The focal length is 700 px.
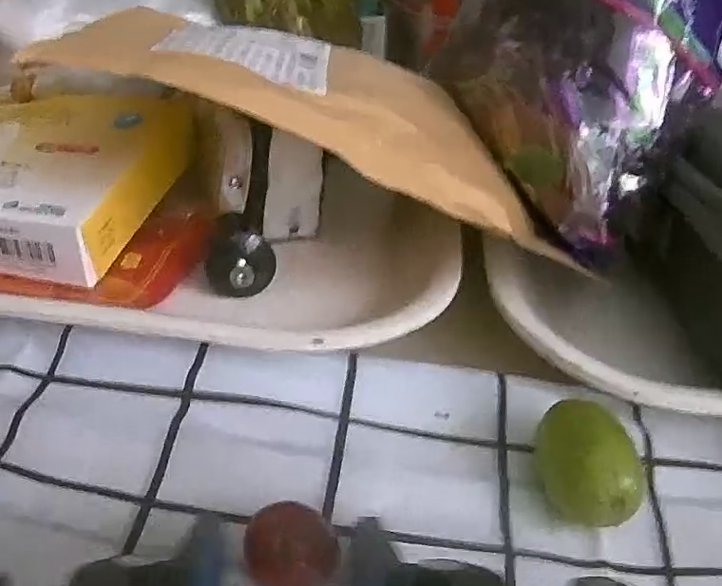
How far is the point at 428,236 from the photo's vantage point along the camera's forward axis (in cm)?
26.8

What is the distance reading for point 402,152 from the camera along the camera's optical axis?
216 mm

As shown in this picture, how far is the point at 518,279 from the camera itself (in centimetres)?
24.3

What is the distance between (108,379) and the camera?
0.20 metres

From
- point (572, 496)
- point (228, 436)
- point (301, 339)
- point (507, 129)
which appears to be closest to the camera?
point (572, 496)

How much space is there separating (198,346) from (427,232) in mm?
101

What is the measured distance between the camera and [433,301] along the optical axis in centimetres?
22.6

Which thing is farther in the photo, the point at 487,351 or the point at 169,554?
the point at 487,351

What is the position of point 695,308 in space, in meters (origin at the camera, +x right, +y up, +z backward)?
(0.108, -0.003, -0.211)

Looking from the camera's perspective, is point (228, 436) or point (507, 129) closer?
point (228, 436)

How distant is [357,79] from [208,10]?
11.2 cm

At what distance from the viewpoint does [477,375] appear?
0.22 meters

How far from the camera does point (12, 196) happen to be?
23.3cm

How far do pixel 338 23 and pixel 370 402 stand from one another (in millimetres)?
200

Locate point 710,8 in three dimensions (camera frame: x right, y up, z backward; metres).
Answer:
(0.130, 0.107, -0.226)

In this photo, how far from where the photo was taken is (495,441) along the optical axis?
197 mm

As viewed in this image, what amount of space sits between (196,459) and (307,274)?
3.52 inches

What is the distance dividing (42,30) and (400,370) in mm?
234

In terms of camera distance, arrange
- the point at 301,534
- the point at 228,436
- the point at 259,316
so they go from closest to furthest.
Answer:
the point at 301,534 → the point at 228,436 → the point at 259,316

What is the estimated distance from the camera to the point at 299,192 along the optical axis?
0.27m

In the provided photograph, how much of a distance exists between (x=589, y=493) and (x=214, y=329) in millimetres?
118

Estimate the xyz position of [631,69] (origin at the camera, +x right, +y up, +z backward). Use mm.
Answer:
(95, 79, -230)

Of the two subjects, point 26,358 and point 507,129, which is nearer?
point 26,358
